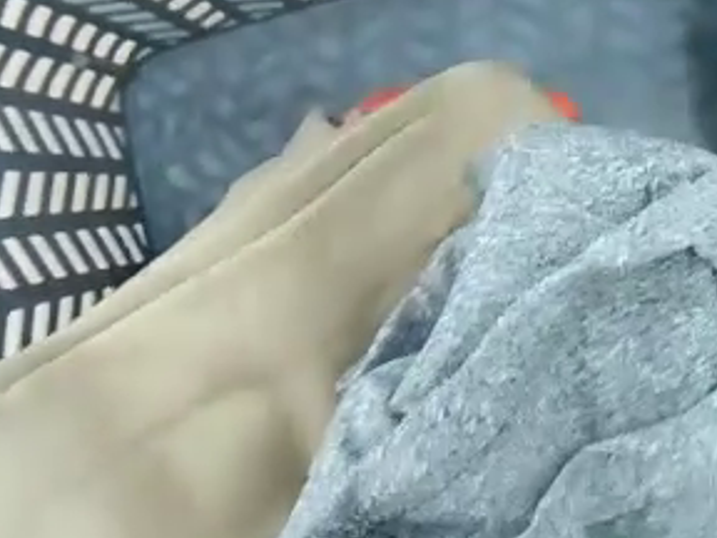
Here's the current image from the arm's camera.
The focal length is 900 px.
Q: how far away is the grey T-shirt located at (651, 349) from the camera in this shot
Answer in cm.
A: 12.9
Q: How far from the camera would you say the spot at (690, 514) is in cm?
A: 12.7
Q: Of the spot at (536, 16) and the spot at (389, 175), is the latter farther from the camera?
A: no
